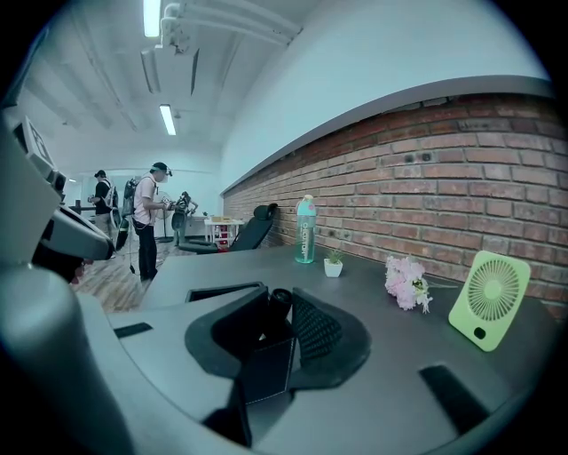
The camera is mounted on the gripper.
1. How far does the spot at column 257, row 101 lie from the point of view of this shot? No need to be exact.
140 centimeters
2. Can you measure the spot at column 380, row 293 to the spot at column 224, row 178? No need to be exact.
372 centimeters
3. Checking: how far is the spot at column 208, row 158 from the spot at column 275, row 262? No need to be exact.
468 centimeters
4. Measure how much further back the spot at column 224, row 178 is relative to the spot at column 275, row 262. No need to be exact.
271 centimeters
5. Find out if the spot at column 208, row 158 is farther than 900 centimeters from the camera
No
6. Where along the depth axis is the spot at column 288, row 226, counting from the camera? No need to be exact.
112 centimeters
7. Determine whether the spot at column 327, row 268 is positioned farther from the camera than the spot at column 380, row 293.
Yes
